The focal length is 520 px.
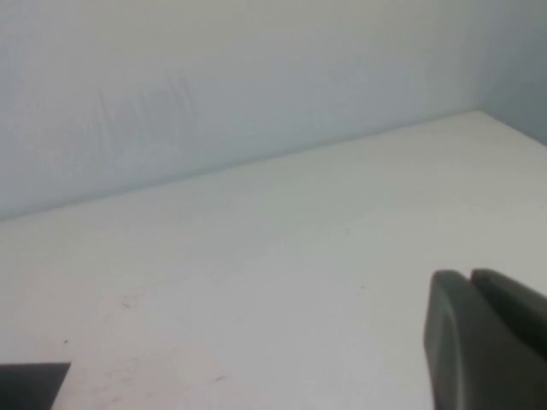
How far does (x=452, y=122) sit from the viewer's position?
2.661ft

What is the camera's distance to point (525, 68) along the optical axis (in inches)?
31.89

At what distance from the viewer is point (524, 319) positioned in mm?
94

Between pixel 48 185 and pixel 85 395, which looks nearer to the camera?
pixel 85 395

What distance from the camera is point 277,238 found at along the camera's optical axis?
593 mm

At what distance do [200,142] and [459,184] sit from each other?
37.3 cm

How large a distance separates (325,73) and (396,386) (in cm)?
50.5

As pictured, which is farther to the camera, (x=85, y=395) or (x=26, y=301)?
(x=26, y=301)

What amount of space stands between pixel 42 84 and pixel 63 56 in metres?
0.048

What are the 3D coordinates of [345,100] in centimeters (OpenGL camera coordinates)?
(11.1, 17.5, -78.2)

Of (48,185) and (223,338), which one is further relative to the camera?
(48,185)

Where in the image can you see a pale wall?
(257, 77)

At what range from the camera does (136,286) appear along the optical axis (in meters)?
0.562

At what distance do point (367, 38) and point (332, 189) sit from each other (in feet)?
0.752

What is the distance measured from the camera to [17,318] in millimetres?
555

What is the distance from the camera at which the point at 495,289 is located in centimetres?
10.4

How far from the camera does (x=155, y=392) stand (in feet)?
1.353

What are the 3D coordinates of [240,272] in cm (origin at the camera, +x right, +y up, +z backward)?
(-3.3, -5.9, -54.6)

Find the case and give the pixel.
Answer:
[31, 383]
